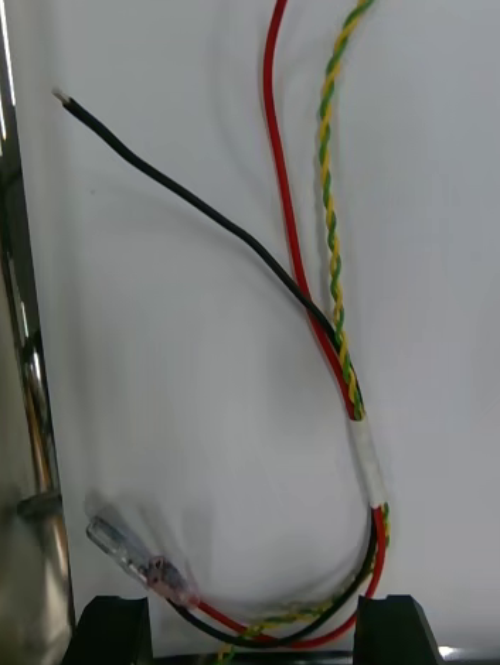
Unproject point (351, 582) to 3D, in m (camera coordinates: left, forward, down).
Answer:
(-0.027, 0.145, 0.066)

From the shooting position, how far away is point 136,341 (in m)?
0.13

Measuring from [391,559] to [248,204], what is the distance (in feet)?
0.32

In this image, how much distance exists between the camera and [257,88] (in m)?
0.11

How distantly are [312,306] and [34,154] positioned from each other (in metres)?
0.07

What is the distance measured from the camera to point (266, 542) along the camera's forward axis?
14.2 cm

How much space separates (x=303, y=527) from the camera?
0.462 feet

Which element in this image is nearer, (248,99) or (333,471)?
(248,99)

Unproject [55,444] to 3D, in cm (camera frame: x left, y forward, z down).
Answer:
(4.7, 13.5, 2.7)

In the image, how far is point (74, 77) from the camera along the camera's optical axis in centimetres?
11.4

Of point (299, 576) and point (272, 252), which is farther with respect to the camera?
point (299, 576)

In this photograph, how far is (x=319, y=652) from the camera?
0.493 ft

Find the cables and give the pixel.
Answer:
(347, 372)

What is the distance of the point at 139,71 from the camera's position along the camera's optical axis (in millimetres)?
114

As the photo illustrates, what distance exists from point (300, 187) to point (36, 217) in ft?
0.19

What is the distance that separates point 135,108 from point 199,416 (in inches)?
2.73

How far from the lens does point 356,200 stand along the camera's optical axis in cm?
12.0
